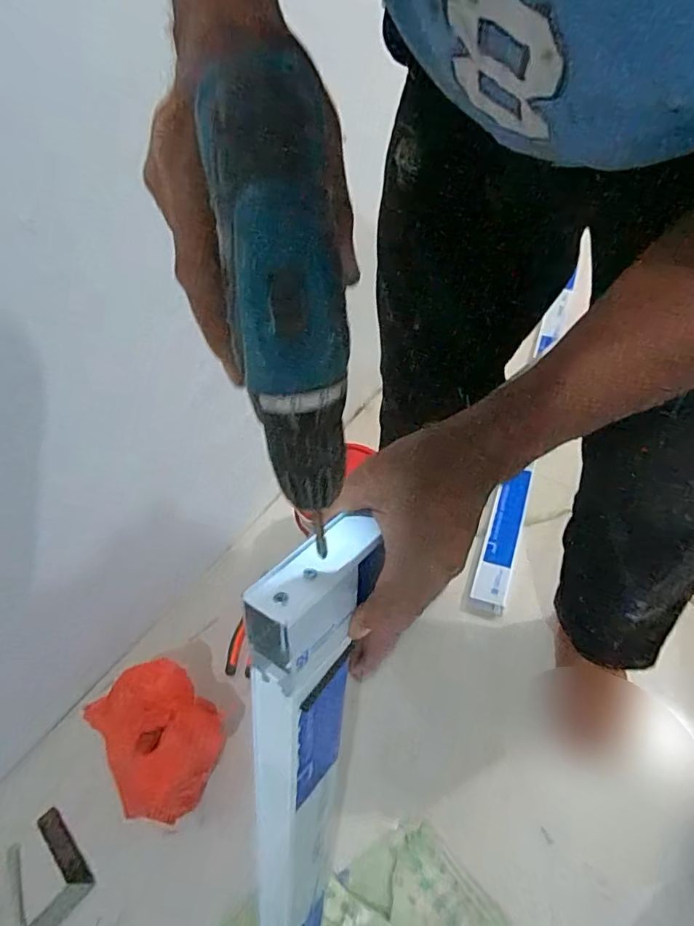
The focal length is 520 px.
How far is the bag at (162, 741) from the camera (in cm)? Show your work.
Edge pixels: (129, 667), (190, 812)
Actual size ≈ 23.7 cm
Size in the image = sqrt((190 - 129)^2 + (812 - 667)^2) = 157 px
Distance = focal length * actual size / size in the image = 520 * 23.7 / 157 = 78.5 cm
